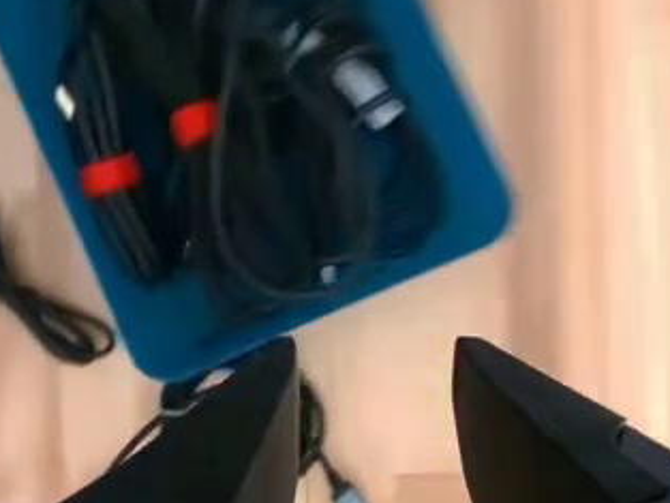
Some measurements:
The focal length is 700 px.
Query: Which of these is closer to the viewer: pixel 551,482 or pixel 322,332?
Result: pixel 551,482
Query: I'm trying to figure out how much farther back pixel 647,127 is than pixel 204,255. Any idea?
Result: approximately 5.8 cm
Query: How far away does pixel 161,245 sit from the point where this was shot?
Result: approximately 34.1 cm
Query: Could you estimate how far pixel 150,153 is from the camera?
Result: approximately 35.6 cm
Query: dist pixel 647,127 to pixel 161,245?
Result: approximately 26.6 cm
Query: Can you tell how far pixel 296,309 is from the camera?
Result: approximately 31.6 cm
